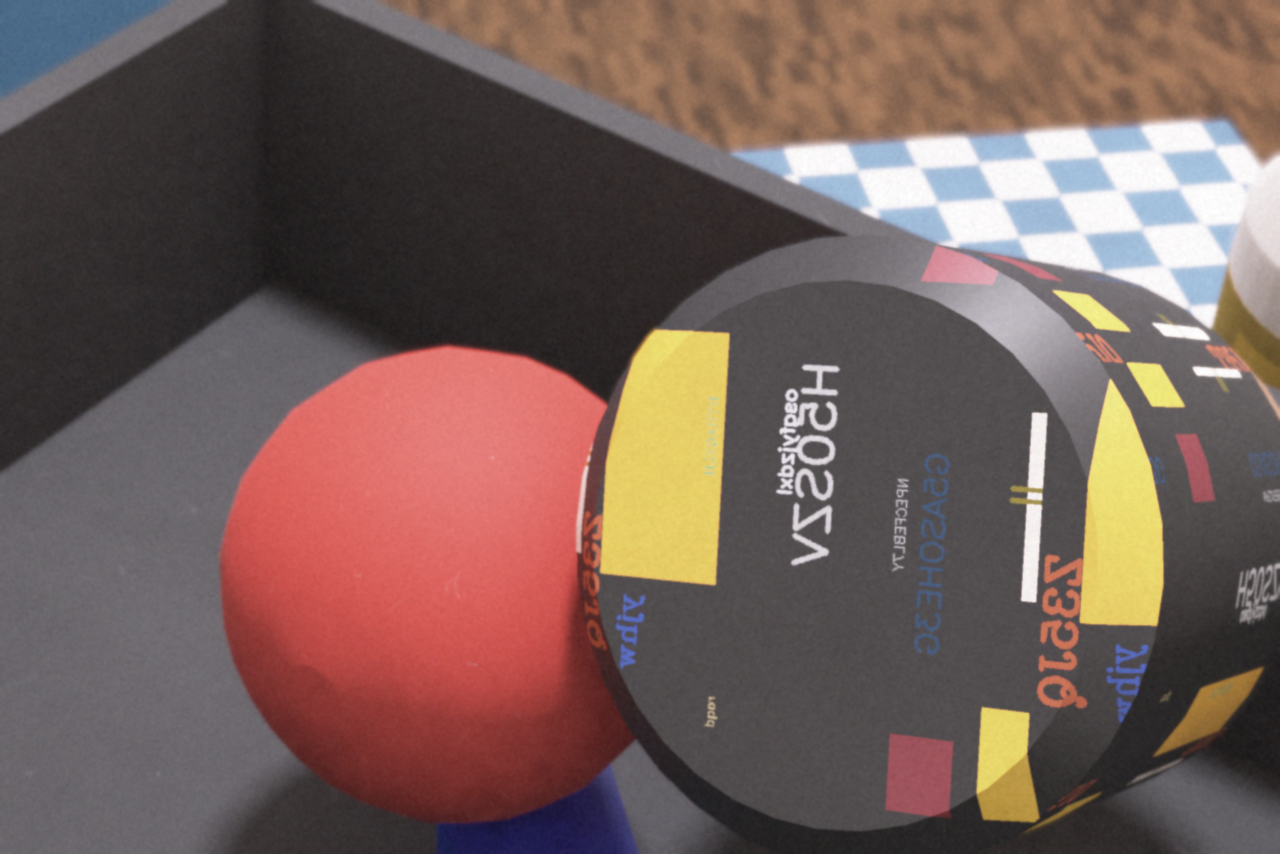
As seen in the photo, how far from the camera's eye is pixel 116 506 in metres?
0.472

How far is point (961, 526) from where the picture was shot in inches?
11.90

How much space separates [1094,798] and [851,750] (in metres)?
0.039

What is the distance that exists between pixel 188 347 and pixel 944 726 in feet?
0.815

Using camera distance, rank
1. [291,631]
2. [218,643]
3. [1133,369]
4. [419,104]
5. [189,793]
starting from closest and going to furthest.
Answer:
[1133,369]
[291,631]
[189,793]
[218,643]
[419,104]

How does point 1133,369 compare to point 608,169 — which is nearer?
point 1133,369

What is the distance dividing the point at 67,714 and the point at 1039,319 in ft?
0.672

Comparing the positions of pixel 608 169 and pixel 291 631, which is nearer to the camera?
pixel 291 631

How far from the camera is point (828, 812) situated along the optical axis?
0.311m

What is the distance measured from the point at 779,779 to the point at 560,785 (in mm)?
54

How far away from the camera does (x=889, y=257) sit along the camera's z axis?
310 millimetres

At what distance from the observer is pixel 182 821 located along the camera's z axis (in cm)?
41.4

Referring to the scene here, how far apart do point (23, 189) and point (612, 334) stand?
112 mm

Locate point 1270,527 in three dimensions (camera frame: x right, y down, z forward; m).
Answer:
(0.086, 0.014, 0.341)

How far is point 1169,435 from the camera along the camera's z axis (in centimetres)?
30.9

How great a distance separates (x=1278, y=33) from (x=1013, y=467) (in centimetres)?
215.4

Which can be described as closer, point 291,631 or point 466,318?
point 291,631

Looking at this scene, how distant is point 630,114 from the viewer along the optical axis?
1.490 feet

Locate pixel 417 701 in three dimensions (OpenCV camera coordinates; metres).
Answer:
(-0.030, 0.038, 0.342)

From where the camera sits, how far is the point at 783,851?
31.9cm

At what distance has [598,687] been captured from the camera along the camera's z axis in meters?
0.348

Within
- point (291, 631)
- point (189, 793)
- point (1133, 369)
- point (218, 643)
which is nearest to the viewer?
point (1133, 369)

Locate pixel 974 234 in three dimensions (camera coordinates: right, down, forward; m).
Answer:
(0.075, -0.043, 0.562)
